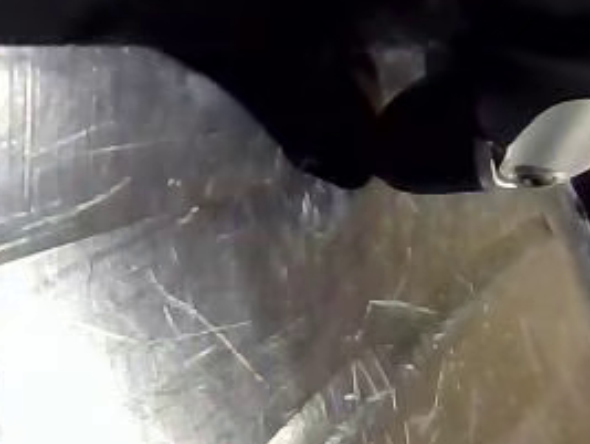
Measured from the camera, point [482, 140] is 10.7 cm away.
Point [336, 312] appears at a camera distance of 11.3 cm.
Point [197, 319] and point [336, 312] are 3.1 cm apart.
